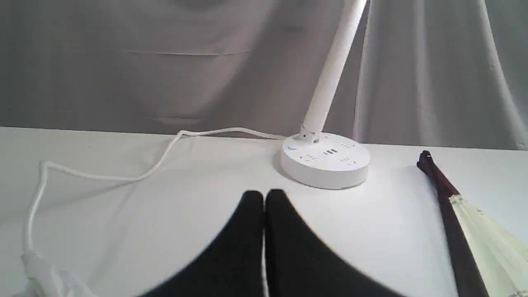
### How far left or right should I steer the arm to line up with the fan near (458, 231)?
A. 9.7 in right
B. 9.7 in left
A. 9.7 in right

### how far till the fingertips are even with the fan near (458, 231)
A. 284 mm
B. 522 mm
A. 284 mm

